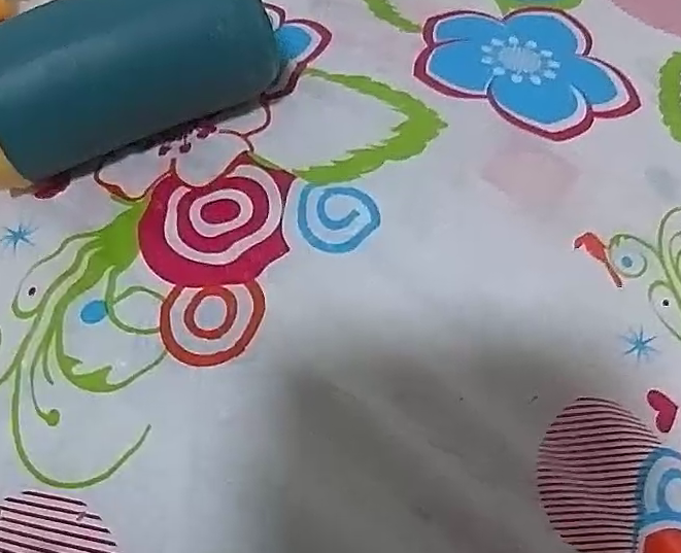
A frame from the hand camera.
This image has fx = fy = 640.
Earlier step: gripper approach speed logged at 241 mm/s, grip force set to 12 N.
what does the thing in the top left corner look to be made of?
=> Smooth plastic, by the look of it
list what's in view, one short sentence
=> A teal cylindrical object with yellowish ends is lying on a white printed cover with flowers, swirls and circles.
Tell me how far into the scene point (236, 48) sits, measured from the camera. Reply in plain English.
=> Estimated at 19.4cm.
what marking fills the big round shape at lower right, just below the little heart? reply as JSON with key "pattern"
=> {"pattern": "thin dark stripes"}
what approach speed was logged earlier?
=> 241 mm/s
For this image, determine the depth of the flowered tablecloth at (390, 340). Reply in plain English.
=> 15.7cm, roughly.
